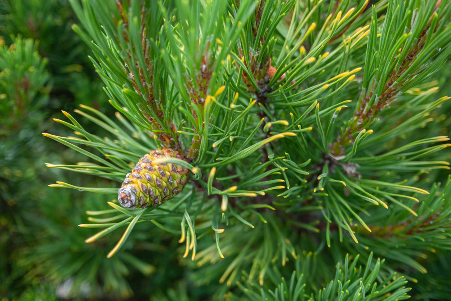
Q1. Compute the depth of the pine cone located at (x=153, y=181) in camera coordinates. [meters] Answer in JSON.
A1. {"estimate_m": 0.179}

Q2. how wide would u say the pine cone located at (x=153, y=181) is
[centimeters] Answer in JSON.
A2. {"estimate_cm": 2.3}

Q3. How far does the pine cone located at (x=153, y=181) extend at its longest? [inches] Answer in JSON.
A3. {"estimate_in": 1.4}

